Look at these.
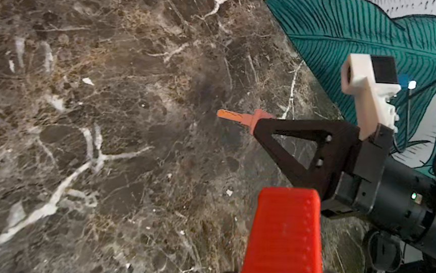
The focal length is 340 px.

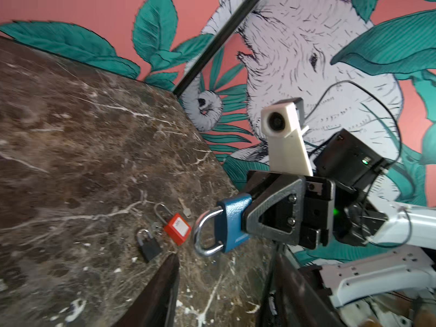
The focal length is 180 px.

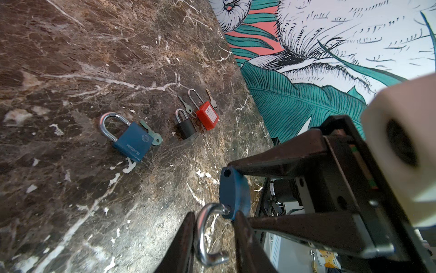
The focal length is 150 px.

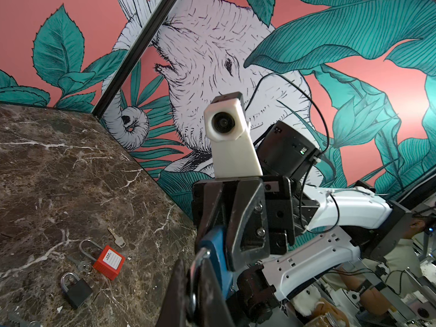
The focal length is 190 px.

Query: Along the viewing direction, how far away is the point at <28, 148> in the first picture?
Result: about 24.6 cm
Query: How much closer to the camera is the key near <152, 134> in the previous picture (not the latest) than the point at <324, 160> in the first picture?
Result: 3.9 cm
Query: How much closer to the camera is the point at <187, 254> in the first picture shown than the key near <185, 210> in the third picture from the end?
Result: 15.2 cm
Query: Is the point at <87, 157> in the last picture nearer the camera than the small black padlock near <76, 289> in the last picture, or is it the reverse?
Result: the small black padlock near <76, 289> in the last picture
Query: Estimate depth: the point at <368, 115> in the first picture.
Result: about 28.7 cm
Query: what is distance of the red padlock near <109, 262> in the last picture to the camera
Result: about 33.4 cm
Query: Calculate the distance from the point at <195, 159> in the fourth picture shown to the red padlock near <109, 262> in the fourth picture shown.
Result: about 48.2 cm
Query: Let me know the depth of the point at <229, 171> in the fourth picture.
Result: about 21.1 cm
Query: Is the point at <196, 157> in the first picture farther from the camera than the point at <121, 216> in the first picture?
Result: yep
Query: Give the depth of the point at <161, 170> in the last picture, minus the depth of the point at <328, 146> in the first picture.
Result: 51.9 cm
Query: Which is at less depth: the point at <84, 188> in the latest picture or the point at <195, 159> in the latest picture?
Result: the point at <84, 188> in the latest picture
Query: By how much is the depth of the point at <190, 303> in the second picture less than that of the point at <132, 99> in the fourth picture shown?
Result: 43.2 cm
